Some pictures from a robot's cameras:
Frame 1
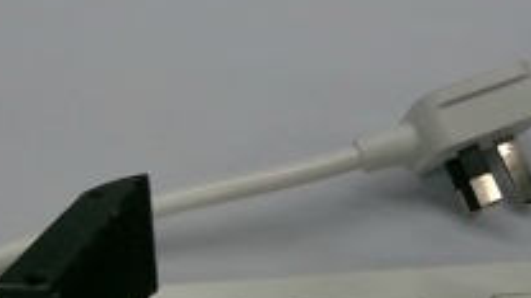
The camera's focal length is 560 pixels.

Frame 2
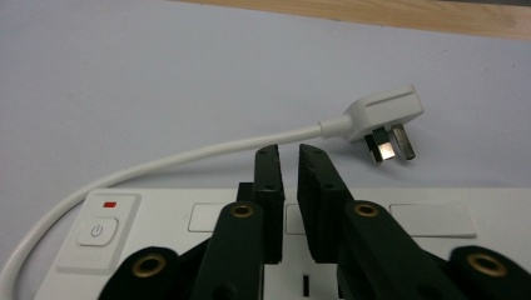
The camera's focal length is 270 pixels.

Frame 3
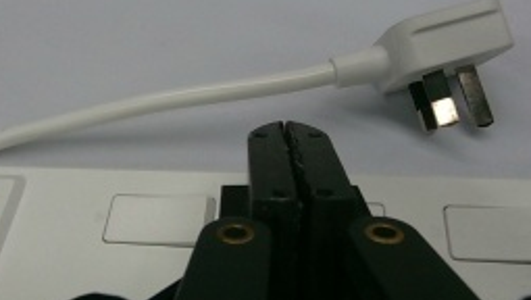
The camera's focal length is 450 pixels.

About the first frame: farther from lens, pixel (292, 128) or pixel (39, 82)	pixel (39, 82)
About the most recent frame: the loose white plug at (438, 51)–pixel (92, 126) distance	115 millimetres
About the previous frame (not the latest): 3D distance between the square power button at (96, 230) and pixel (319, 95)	157 millimetres
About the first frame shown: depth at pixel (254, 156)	192 millimetres
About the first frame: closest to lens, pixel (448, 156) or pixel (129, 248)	pixel (129, 248)
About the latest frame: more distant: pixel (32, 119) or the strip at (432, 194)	pixel (32, 119)
